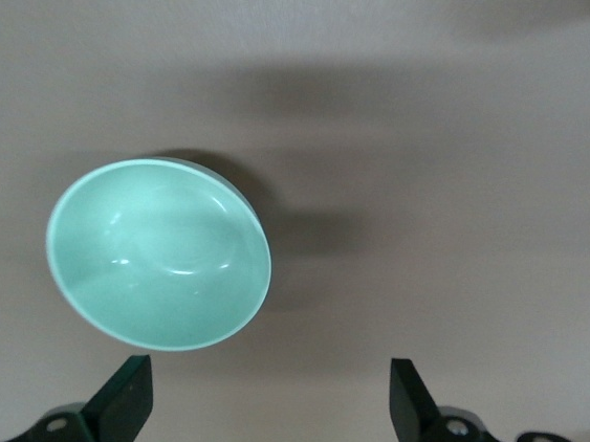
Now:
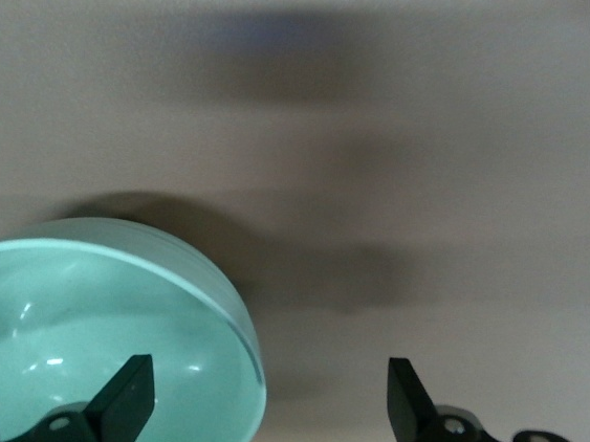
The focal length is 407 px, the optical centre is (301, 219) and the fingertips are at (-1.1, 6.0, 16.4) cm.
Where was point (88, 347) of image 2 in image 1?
[156, 249]
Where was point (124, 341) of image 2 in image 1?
[181, 247]
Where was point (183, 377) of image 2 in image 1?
[215, 275]
